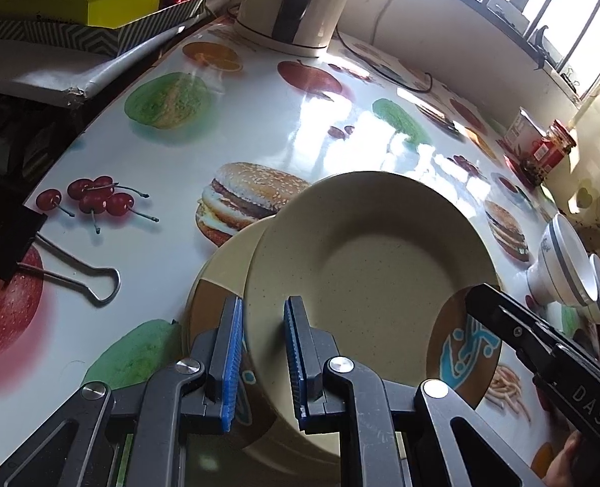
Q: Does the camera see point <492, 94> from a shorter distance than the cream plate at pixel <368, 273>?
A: no
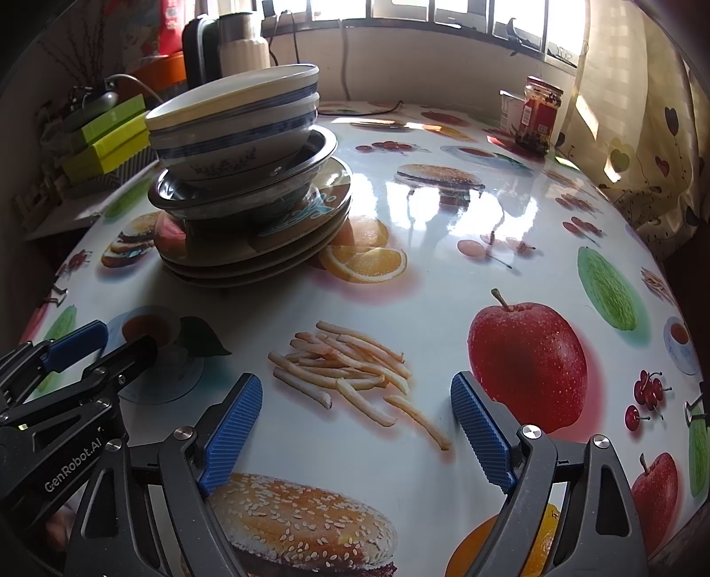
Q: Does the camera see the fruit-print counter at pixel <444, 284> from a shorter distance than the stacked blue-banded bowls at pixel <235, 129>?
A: no
